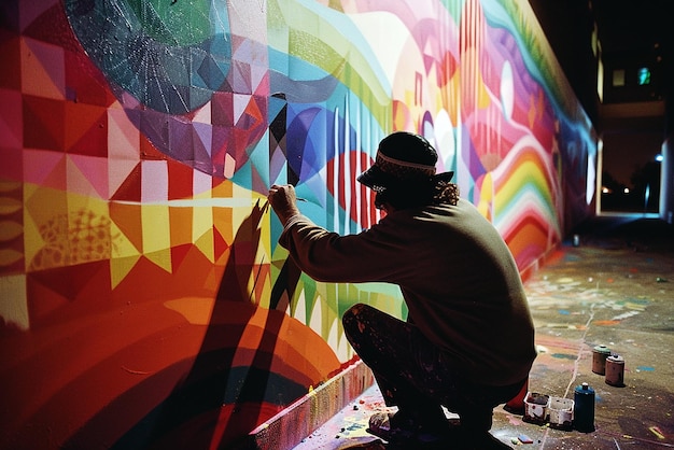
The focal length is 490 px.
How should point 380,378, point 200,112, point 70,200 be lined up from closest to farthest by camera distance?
point 70,200
point 200,112
point 380,378

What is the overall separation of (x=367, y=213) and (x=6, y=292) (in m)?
2.32

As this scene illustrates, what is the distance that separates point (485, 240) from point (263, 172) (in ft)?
3.45

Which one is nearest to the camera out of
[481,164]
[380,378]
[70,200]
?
[70,200]

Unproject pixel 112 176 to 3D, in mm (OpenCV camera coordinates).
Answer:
(-746, -163, 1638)

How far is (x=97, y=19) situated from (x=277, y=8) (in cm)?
101

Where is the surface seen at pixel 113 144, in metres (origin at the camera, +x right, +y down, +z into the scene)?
(-0.74, -0.27, 1.64)

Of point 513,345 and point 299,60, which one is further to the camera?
point 299,60

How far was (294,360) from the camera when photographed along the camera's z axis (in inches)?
101

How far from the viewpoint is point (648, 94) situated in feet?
98.9

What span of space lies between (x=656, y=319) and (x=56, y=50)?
5.80 meters

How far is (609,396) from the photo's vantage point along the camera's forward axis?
322 cm

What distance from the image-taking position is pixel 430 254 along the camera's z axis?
2059mm

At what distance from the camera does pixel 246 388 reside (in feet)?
7.32

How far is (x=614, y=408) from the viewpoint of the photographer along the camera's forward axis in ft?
9.95

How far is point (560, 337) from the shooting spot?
4602 mm

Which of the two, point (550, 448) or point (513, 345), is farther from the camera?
point (550, 448)

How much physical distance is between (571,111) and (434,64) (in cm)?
1149

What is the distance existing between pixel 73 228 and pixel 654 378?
12.5ft

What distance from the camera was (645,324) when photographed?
4.98 meters

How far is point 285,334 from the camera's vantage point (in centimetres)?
251

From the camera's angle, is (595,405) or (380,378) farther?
(595,405)

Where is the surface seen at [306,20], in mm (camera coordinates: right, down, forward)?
(-160, -1064, 2570)
